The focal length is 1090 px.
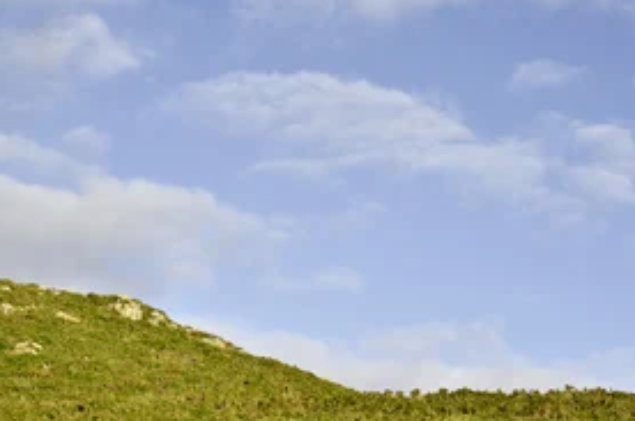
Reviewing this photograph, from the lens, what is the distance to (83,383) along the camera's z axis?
38.0 m

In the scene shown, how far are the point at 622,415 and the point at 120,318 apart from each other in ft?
82.6

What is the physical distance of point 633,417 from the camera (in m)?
31.7

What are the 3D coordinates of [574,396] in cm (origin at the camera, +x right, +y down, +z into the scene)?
(809, 595, 3617)

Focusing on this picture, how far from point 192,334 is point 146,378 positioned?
1070 centimetres

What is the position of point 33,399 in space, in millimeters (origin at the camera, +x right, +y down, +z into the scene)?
(-9192, 6142, 34725)

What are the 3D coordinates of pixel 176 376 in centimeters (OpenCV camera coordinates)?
(-533, 625, 4084)

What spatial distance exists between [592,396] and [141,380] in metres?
15.3

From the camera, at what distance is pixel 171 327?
51.1 m

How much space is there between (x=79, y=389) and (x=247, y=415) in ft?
23.8

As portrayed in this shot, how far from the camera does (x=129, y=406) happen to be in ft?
111

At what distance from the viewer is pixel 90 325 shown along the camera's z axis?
4748cm

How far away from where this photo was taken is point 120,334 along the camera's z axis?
46841 mm

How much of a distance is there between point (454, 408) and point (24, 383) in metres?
14.5

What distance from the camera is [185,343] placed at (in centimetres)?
4770

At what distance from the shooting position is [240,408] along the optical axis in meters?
34.4
